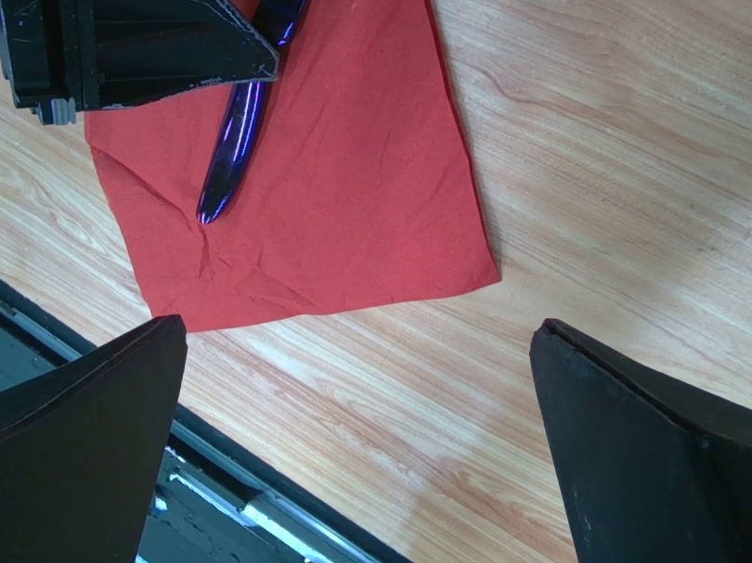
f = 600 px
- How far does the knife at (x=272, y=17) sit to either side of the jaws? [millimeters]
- 35 millimeters to the left
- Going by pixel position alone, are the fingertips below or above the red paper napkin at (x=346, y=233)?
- below
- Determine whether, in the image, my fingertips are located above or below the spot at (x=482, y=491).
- above
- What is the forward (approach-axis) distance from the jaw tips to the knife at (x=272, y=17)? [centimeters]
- 15.6 centimeters
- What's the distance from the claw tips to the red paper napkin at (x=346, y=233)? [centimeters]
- 12.9 centimeters
